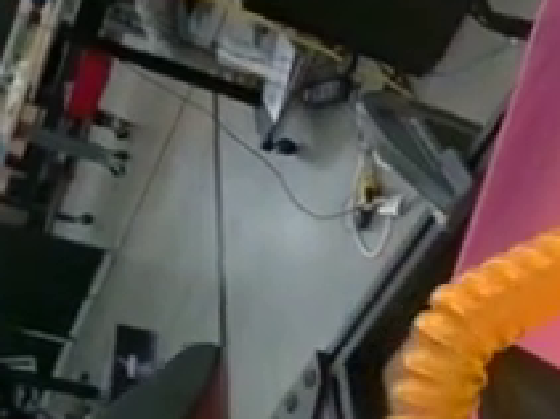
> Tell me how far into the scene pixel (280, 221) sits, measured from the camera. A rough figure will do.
Pixel (280, 221) sits about 3.3 metres away.
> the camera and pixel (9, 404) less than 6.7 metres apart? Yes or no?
Yes
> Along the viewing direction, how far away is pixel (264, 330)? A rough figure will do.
3.1 metres.
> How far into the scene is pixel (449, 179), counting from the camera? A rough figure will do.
Approximately 0.3 metres.
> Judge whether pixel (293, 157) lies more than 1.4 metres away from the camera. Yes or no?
Yes
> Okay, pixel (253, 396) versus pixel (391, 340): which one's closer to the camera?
The nearer one is pixel (391, 340).
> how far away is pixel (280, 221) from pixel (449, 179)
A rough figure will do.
Roughly 2.9 metres in a straight line.
